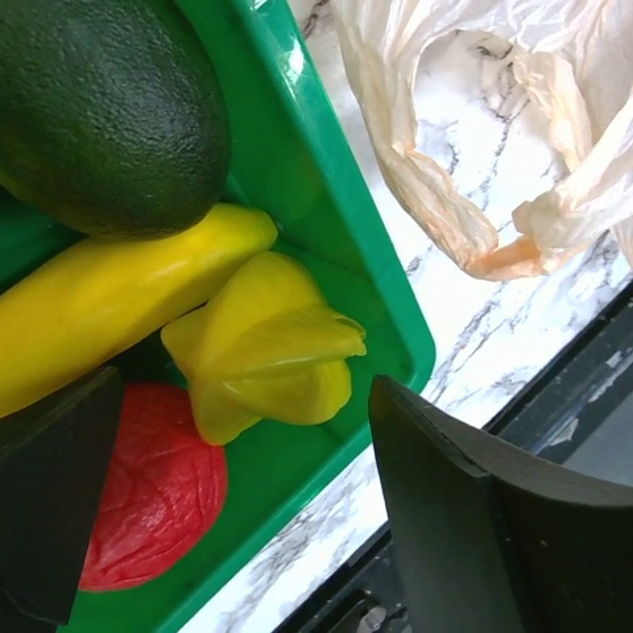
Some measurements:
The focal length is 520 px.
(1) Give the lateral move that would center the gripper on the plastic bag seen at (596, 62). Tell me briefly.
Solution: I'd say 3.8 in right.
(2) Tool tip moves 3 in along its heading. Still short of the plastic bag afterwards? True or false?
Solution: False.
